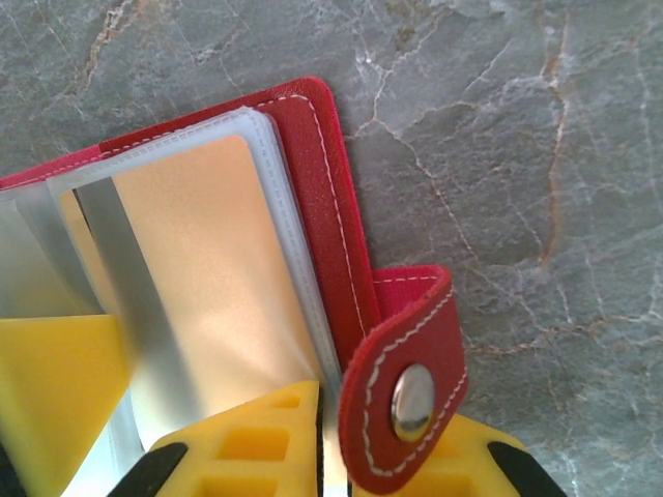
Which is nearest the camera out of pixel 356,244 and pixel 388,359? Of pixel 356,244 and pixel 388,359, the one in front from the camera's view is pixel 388,359.
Estimate the camera's range to pixel 170,436. The estimated depth of pixel 170,436 from the camera is 2.6 in.
Estimate depth: pixel 252,426. Measured from the camera, pixel 252,426 is 2.8 in away.
Report the point-to-point distance between pixel 573,179 and pixel 394,287. Pixel 573,179 and pixel 394,287 sit about 1.5 in from each other.
Under 1.6 in from the camera, pixel 573,179? No
